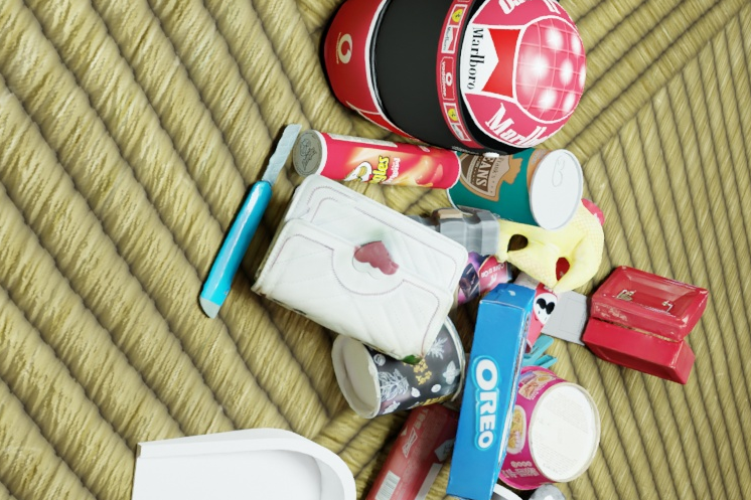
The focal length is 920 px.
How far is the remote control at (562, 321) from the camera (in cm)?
140.1
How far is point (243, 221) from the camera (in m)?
0.958
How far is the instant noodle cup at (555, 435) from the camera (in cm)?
130.4
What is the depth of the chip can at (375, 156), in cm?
105.9
